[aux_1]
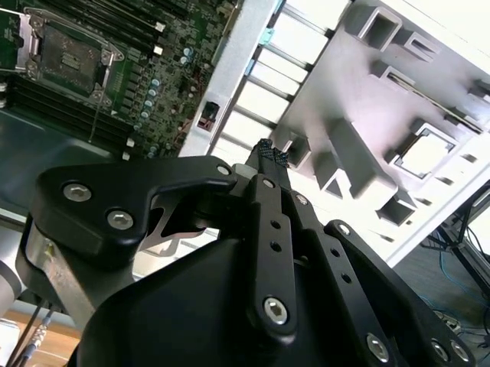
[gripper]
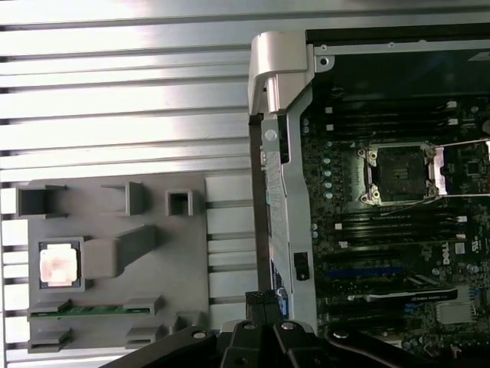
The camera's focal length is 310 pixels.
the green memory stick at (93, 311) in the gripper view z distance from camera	35.1 cm
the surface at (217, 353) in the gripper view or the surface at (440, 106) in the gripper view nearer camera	the surface at (217, 353) in the gripper view
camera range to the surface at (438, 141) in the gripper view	36.7 cm
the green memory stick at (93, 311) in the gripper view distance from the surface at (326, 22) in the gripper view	46.0 cm
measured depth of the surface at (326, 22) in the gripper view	39.3 cm
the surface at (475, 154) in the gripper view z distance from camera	37.0 cm
